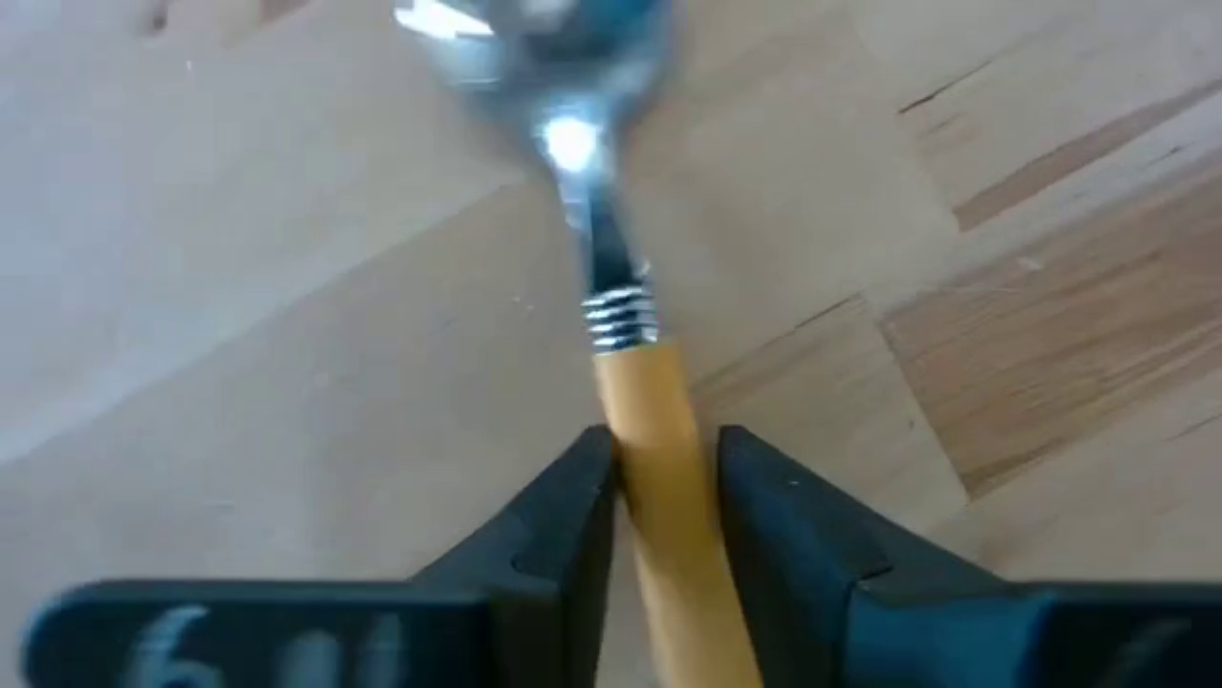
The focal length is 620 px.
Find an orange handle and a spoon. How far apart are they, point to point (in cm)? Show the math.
Orange handle: at (694, 612), depth: about 9.1 cm
Spoon: at (554, 64), depth: about 9.4 cm
Difference across the image: about 8.5 cm
Depth difference = 9.4 - 9.1 = 0.3 cm
Straight-line distance = sqrt(difference across the image^2 + depth difference^2) = sqrt(8.5^2 + 0.3^2) = 8.5 cm
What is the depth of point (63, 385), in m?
0.101
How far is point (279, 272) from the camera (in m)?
0.099
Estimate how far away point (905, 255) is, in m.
0.099
